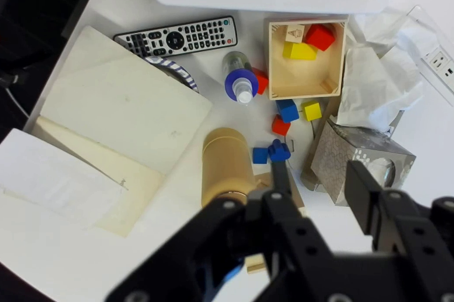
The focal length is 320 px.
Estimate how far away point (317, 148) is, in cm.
66.8
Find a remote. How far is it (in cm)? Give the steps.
Pixel: (194, 37)
Edge pixels: (126, 48), (236, 30)
Size in pixels = sqrt((236 - 126)**2 + (48 - 30)**2) = 111 px
True size ~ 18.8 cm
Distance = focal length * true size / size in pixels = 320 * 18.8 / 111 = 54.2 cm
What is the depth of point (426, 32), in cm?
60.6
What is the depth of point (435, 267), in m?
0.080
